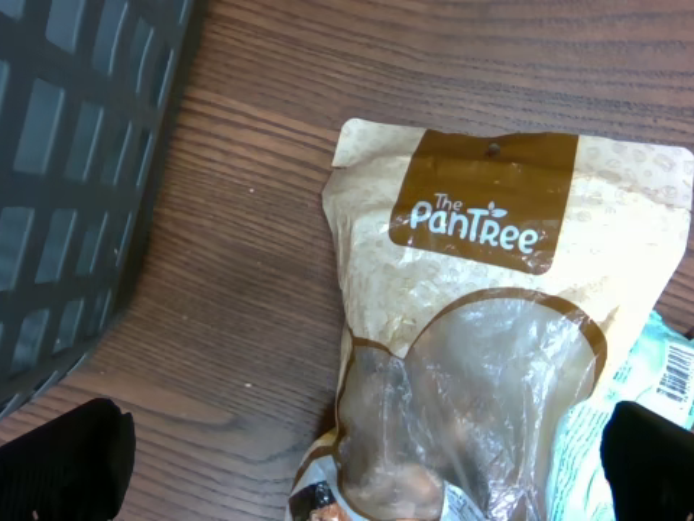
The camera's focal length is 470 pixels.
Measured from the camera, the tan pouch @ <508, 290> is 7.6 inches away.
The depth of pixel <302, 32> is 9.7 inches.
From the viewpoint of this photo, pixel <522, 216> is 7.6 inches away.
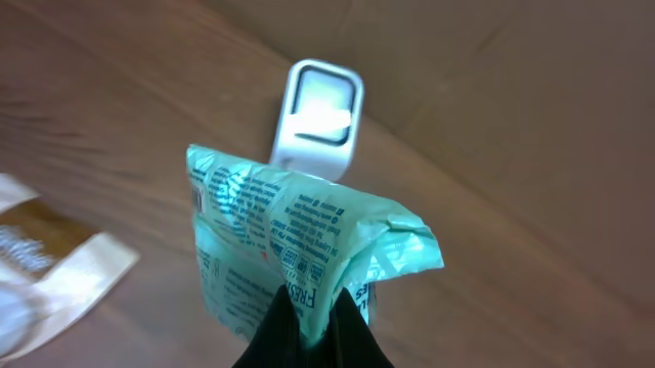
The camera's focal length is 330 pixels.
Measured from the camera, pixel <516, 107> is 14.9 inches away.
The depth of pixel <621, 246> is 18.0 inches.
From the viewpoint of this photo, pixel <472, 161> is 18.2 inches away.
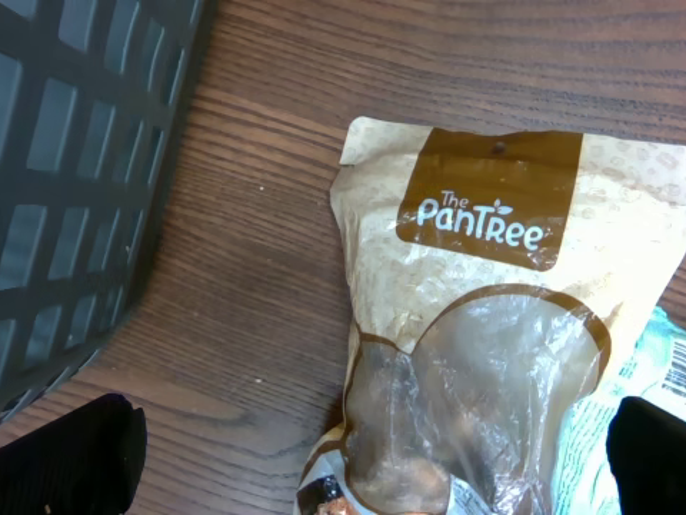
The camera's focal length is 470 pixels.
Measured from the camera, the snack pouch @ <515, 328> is 7.5 inches away.
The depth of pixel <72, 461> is 3.0 inches.
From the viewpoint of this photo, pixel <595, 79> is 9.1 inches away.
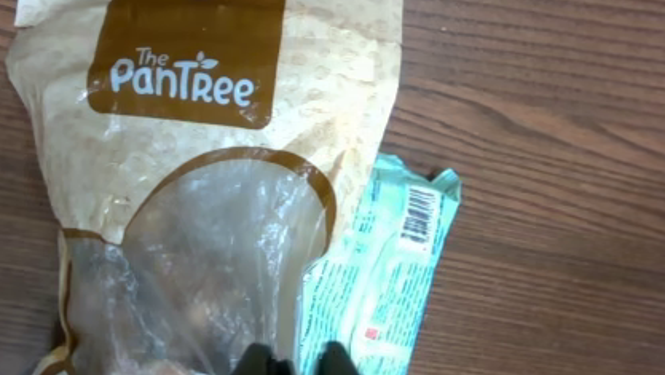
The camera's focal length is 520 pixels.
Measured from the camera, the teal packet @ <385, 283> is 9.4 inches away.
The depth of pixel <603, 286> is 12.2 inches.
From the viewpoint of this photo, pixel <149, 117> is 7.3 inches away.
